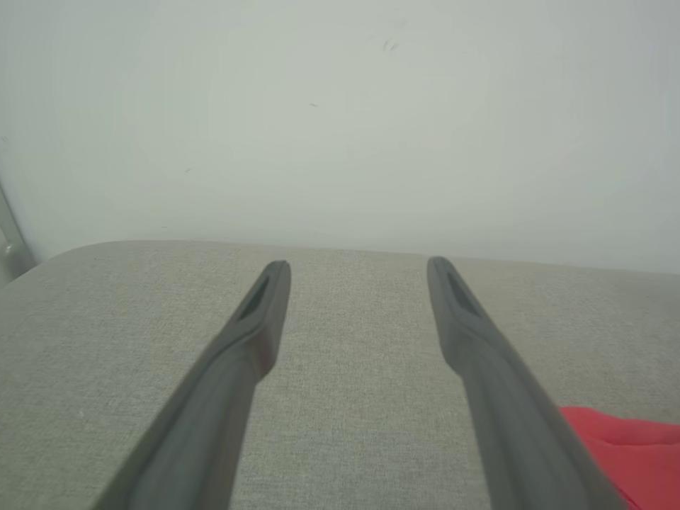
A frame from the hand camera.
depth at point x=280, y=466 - 220 mm
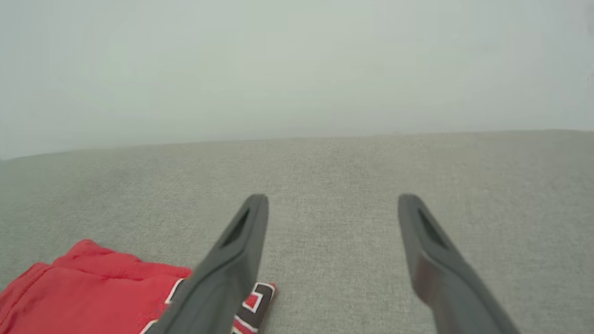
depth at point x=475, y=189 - 328 mm
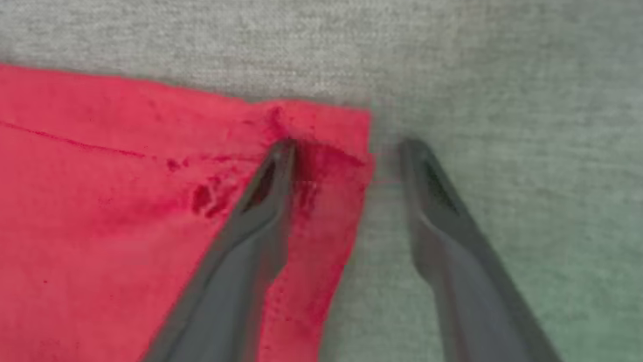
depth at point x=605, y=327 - 88 mm
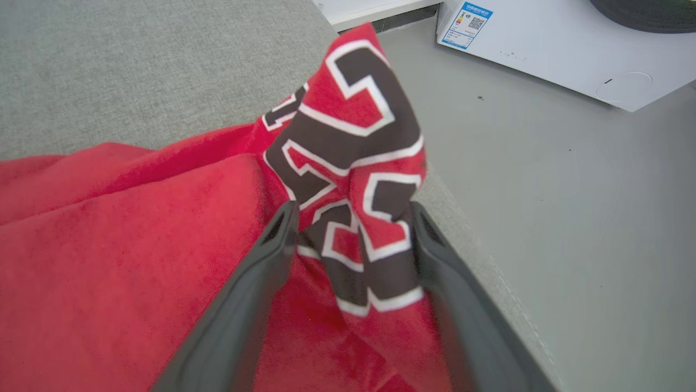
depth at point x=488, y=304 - 66 mm
